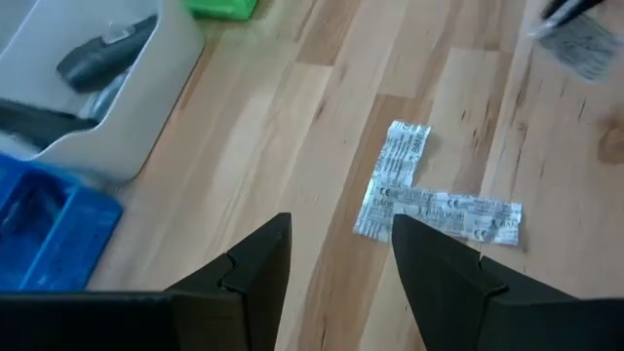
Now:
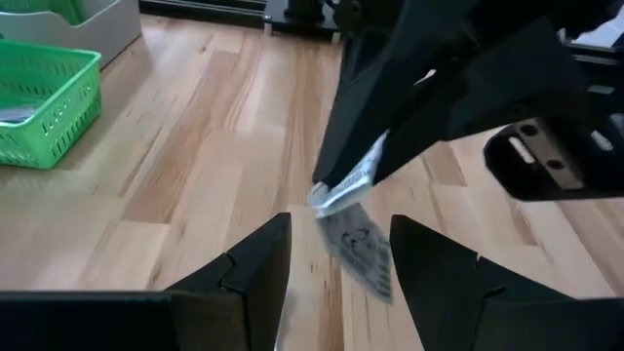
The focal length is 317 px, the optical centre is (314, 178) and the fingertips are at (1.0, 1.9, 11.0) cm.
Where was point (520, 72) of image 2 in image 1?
out of view
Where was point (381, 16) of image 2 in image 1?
out of view
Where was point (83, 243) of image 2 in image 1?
[271, 80]
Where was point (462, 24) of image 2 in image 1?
out of view
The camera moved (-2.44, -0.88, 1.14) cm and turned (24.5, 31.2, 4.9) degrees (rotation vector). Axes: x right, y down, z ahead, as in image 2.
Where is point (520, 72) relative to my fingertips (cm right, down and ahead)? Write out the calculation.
In image 1: out of view, so can't triangulate
Depth by eye ≈ 9.4 cm
Right of the camera = (x − centre x) × depth / focal length = (520 − 314) × 9.4 / 317 = 6.1 cm
Down from the camera = (y − centre y) × depth / focal length = (72 − 178) × 9.4 / 317 = -3.1 cm
Offset = (right, down, depth) − fingertips = (6.1, -3.1, 9.4) − (1.0, 1.9, 11.0) = (5.1, -5.0, -1.6) cm
Would closing now pinch that exact spot? no
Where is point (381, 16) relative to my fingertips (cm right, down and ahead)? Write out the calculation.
In image 1: out of view, so can't triangulate
Depth by eye ≈ 10.9 cm
Right of the camera = (x − centre x) × depth / focal length = (381 − 314) × 10.9 / 317 = 2.3 cm
Down from the camera = (y − centre y) × depth / focal length = (16 − 178) × 10.9 / 317 = -5.6 cm
Offset = (right, down, depth) − fingertips = (2.3, -5.6, 10.9) − (1.0, 1.9, 11.0) = (1.3, -7.5, -0.1) cm
Would closing now pinch that exact spot? no
